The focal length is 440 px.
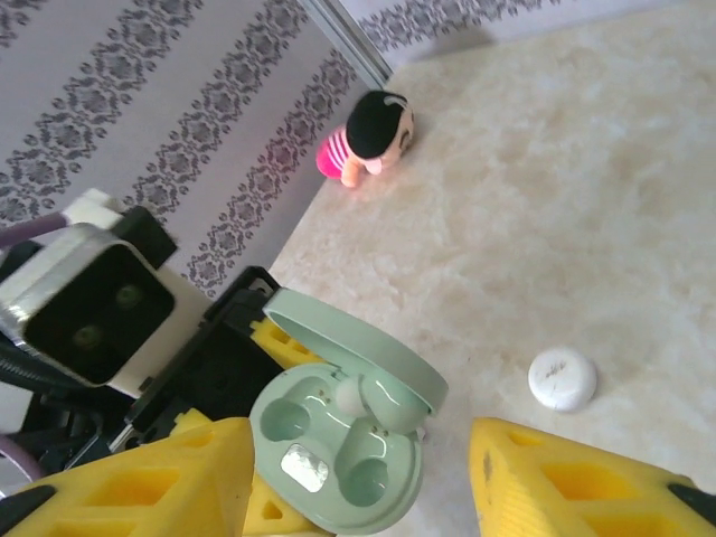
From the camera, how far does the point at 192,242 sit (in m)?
0.719

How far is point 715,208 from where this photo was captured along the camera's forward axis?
340mm

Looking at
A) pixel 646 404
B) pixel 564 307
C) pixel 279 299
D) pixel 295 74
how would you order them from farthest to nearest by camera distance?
pixel 295 74 > pixel 564 307 > pixel 646 404 > pixel 279 299

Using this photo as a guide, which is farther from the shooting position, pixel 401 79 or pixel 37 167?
pixel 401 79

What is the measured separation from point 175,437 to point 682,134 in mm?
470

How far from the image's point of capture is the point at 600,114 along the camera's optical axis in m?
0.456

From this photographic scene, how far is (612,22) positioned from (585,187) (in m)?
0.241

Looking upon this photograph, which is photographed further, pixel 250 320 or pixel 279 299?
pixel 250 320

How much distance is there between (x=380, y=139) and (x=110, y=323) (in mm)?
516

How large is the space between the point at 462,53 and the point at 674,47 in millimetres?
320

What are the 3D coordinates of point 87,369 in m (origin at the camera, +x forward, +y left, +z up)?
(0.144, 0.089, -0.032)

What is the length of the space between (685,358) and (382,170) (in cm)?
42.5

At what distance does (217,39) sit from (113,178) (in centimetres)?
26.7

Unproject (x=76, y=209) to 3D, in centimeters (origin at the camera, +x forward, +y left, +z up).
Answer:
(16.9, 10.9, 2.5)

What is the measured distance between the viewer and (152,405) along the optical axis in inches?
6.53

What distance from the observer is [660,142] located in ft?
1.303

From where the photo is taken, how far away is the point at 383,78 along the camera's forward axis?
844 millimetres

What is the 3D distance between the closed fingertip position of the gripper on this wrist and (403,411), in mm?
31

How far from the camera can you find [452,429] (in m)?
0.391

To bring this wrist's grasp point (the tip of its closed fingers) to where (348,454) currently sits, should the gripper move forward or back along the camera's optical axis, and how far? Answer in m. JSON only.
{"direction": "forward", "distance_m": 0.034}

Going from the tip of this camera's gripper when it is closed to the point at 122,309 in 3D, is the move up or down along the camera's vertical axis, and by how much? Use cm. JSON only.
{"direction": "up", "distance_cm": 2.3}

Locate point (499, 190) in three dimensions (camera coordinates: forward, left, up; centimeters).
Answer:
(49.6, -15.9, 9.3)

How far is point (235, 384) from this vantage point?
0.185 metres

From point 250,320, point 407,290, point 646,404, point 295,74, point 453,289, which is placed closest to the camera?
point 250,320

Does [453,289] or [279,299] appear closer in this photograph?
[279,299]

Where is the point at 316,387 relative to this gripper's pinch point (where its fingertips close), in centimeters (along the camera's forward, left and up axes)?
(4.9, 1.4, -0.2)

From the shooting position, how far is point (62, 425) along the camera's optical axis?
0.261m
